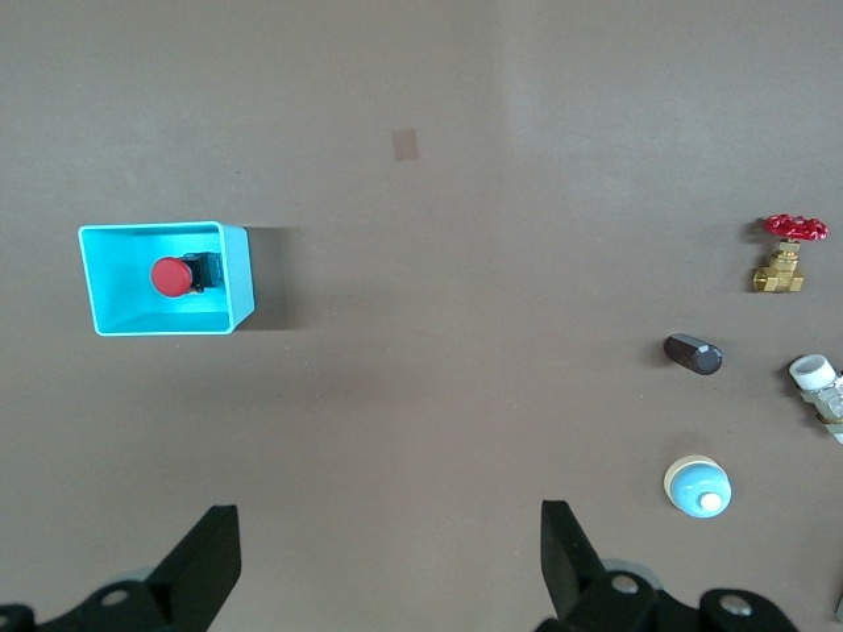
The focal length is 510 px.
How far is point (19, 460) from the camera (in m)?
0.623
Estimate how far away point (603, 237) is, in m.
0.513
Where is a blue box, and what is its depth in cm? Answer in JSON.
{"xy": [119, 253], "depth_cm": 52.6}
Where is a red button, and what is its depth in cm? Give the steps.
Pixel: (171, 273)
Edge pixels: (152, 277), (191, 277)
Apparent size = 191 - 152 = 39 px
Physical size ≈ 3.8 cm
Depth = focal length * physical size / apparent size = 510 * 3.8 / 39 = 49.7 cm
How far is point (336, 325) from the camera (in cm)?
55.5
